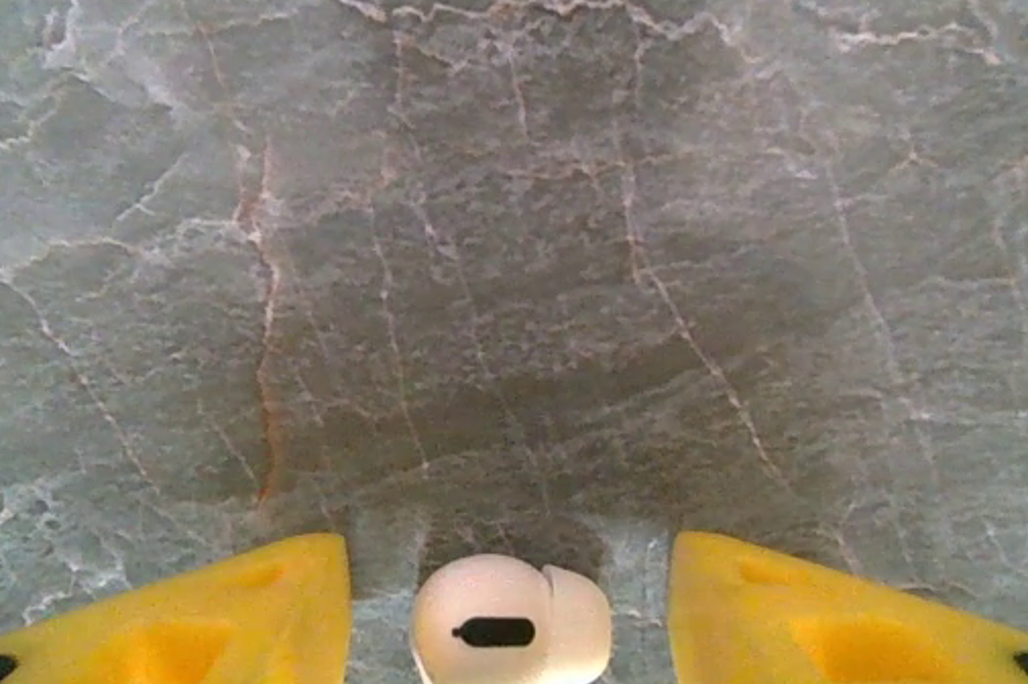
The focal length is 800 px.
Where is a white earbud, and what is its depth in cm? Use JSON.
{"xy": [505, 632], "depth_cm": 8.5}
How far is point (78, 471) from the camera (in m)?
0.093
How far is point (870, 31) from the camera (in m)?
0.074
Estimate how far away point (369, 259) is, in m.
0.083
